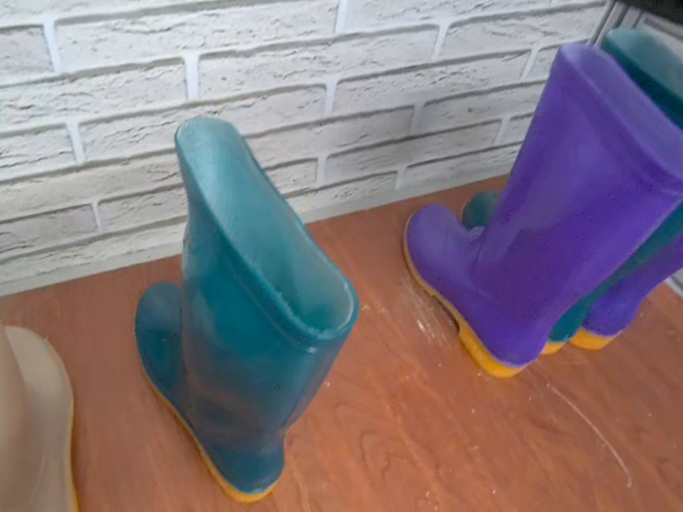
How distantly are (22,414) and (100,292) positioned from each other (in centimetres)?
27.2

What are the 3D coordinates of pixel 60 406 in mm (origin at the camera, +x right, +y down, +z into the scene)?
(-261, 130, 404)

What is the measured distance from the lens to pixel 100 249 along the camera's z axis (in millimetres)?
593

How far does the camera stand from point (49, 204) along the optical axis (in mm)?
524

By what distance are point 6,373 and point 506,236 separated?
0.439 meters

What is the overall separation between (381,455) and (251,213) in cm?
29.8

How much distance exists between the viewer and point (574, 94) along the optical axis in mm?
422

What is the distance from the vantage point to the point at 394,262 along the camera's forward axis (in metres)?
0.654

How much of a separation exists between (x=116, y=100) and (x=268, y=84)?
6.65 inches

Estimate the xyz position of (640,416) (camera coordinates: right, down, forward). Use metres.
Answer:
(0.310, 0.163, 0.558)

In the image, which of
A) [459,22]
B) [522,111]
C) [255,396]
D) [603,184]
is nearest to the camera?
[255,396]

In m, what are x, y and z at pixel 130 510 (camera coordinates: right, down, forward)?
(-0.187, 0.211, 0.384)

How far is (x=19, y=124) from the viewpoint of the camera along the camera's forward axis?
46.2cm

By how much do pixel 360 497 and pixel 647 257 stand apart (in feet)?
1.047

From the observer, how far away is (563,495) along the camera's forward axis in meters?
0.477

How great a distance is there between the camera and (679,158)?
14.68 inches

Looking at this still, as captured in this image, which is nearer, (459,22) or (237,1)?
(237,1)

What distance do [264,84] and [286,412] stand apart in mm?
391

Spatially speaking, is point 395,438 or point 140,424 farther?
point 395,438

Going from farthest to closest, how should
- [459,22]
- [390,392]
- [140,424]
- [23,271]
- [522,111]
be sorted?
1. [522,111]
2. [459,22]
3. [23,271]
4. [390,392]
5. [140,424]

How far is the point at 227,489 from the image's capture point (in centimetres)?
40.5

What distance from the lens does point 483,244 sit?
1.793ft

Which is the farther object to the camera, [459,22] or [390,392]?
[459,22]
